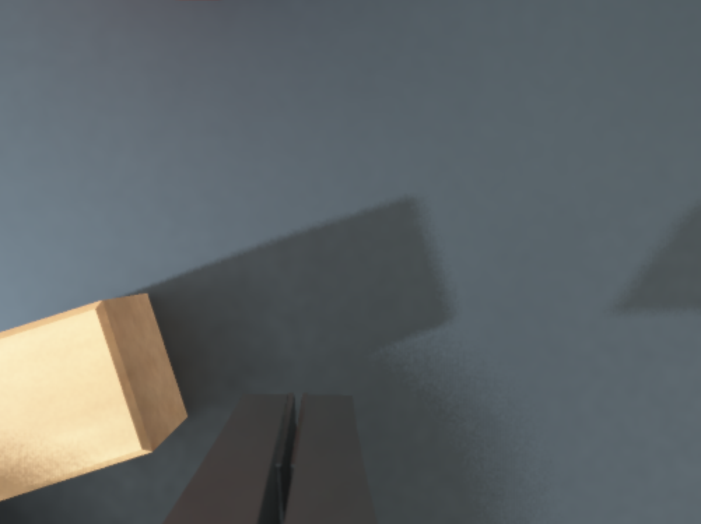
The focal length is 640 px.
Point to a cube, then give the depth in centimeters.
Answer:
[69, 393], 10.2 centimeters

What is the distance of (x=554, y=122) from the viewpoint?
0.129 m

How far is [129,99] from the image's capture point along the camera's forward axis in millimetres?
128

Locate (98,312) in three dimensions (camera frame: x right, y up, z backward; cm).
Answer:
(-4.0, -0.8, -10.3)

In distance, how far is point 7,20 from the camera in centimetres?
12.8

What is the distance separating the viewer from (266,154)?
5.07 inches

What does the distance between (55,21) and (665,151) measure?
0.124m

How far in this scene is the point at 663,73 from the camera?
130 mm

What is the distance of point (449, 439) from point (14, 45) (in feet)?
0.382

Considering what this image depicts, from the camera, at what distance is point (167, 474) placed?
12.8 centimetres

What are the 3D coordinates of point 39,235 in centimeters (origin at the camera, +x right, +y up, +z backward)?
(-6.1, 0.5, -12.8)

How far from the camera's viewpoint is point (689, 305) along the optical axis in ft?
0.425

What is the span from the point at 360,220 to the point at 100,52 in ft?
0.200

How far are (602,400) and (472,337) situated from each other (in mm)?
30

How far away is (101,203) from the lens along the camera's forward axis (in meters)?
0.128
